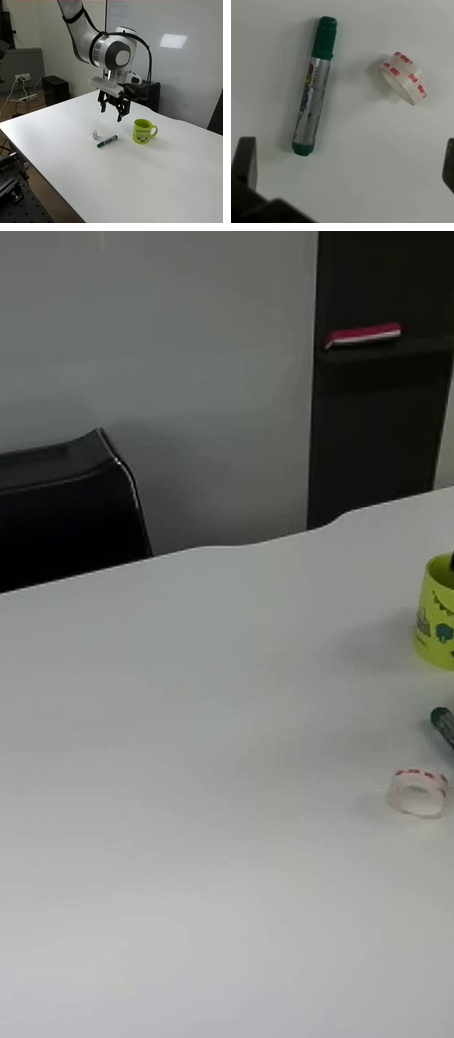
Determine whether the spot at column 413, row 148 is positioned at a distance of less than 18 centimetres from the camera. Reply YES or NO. NO
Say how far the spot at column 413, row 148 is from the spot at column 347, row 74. 9.9 centimetres or so.
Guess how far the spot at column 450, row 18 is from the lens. 32.1 centimetres.
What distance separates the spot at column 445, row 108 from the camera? It's 34.6 centimetres away.
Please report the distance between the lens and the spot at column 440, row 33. Close to 32.2 centimetres.
